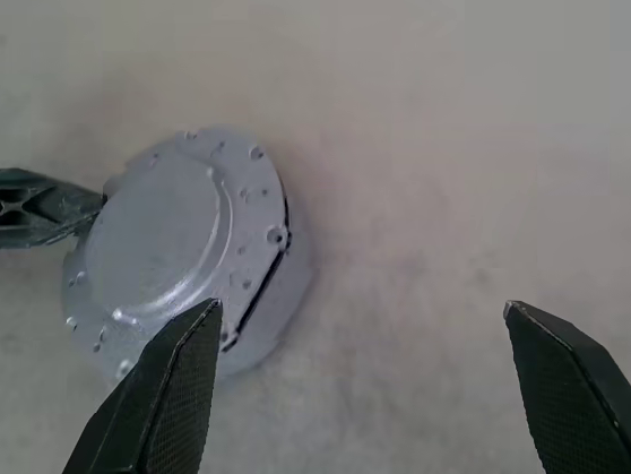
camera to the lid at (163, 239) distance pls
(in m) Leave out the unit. 0.149
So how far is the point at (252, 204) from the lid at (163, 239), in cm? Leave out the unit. 3.2
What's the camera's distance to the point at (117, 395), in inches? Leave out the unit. 2.7
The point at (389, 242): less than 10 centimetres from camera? no
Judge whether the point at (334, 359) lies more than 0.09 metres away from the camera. yes
